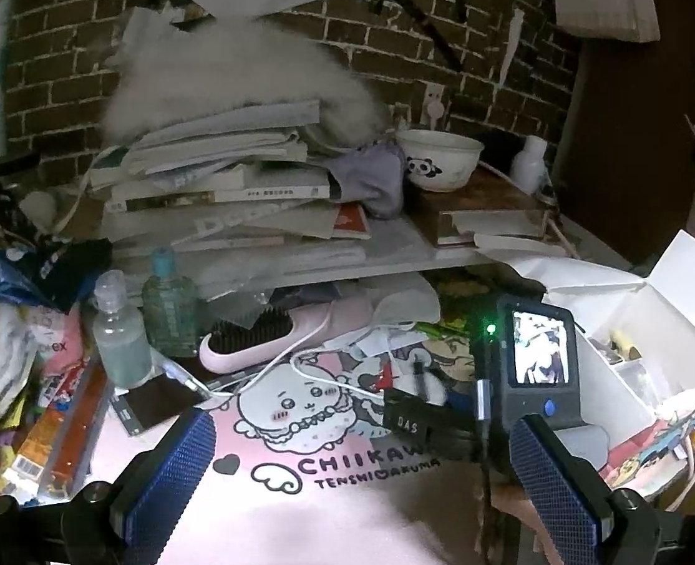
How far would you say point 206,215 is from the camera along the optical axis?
37.5cm

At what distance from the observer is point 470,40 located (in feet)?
2.04

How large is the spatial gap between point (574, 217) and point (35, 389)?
960mm

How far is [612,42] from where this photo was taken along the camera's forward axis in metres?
0.56

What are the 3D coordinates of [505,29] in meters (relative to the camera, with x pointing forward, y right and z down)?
(0.620, 0.319, -0.531)

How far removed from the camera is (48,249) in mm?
253

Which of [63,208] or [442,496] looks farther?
[63,208]

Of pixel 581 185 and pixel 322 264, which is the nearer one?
pixel 322 264

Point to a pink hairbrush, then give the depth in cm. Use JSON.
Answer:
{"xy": [266, 339], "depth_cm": 35.6}

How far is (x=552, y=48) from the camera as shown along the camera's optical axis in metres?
0.66

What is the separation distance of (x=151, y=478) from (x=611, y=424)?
0.26m

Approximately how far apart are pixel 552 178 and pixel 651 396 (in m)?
0.70

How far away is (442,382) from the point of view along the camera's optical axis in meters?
0.38

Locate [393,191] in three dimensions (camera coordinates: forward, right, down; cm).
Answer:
(44.6, 5.4, -10.9)

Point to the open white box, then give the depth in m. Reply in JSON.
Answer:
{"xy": [665, 333], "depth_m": 0.294}

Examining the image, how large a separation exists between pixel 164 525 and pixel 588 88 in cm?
97.6

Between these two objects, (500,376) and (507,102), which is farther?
(507,102)

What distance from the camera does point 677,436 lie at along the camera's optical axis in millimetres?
228

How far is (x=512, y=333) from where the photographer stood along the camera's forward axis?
0.671ft

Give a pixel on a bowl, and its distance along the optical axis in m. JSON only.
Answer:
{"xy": [440, 158], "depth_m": 0.418}
